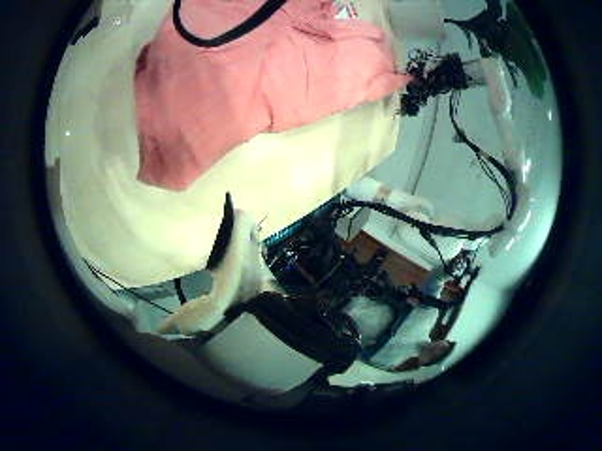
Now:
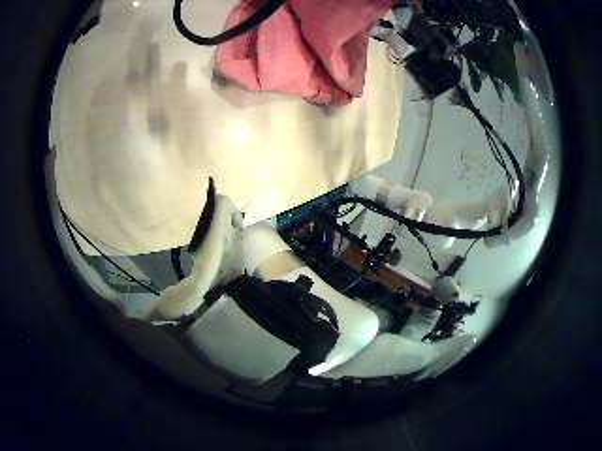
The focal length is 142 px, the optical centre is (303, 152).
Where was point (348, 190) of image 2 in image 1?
[346, 194]
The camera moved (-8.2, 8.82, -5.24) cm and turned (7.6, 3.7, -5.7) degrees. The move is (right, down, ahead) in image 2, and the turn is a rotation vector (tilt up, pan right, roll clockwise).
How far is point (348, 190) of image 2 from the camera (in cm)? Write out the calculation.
Match in image 1: (346, 194)
Lens distortion: small
With the camera's turn undone = (346, 194) rotated by (-7.6, -3.7, 5.7) degrees = (333, 218)
Disparity in y = 218 - 190 = 28 px
Pixels from centre = 218 - 152 = 66 px
Depth = (focal length * move down - pixels from centre * move ahead) / disparity = (142 * 8.82 - 66 * (-5.24)) / 28 = (1252.44 - (-345.84)) / 28 = 1598.28 / 28 = 57.1 cm
